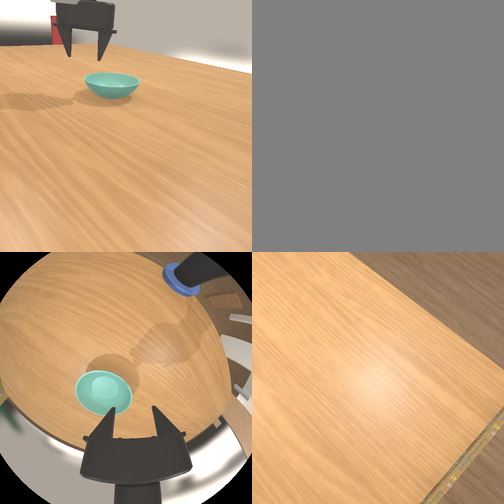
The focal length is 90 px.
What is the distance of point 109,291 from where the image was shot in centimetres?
11.4

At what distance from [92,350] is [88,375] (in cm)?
5.1

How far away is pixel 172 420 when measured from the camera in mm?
295

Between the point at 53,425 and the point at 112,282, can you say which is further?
the point at 53,425

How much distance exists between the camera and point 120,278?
0.10 m

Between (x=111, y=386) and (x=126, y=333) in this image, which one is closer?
(x=126, y=333)

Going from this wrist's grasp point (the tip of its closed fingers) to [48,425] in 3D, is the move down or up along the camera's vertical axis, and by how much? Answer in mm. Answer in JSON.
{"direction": "down", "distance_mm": 223}

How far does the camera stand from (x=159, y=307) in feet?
0.43

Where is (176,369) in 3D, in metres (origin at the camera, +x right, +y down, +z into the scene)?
(0.119, -0.021, 0.194)

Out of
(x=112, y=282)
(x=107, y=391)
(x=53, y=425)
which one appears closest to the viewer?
(x=112, y=282)

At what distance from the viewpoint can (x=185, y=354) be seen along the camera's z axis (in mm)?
176

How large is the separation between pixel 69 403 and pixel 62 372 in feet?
0.36

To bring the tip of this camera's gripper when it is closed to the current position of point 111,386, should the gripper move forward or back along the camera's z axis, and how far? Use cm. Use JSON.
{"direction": "forward", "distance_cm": 6.6}

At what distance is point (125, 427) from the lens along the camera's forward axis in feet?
0.99

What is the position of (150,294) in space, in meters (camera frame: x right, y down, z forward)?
(0.046, -0.158, 0.117)

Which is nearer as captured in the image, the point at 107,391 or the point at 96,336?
the point at 96,336

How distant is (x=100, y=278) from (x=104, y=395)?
0.27 metres

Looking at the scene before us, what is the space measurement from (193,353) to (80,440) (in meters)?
0.63

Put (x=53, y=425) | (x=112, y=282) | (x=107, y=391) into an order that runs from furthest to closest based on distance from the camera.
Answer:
(x=53, y=425) → (x=107, y=391) → (x=112, y=282)

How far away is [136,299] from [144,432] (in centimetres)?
42.4

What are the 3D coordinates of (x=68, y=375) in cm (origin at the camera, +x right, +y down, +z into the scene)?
(-14.4, -0.7, 19.5)

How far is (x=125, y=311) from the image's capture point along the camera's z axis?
13.6 cm

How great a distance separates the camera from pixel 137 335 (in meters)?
0.16

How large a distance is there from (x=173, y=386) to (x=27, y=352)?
1.452ft

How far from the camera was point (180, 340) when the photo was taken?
161 millimetres

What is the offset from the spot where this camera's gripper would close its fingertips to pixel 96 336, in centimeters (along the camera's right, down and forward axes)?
(-7.1, -12.8, 1.6)

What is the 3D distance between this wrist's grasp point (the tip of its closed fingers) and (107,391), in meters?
0.09
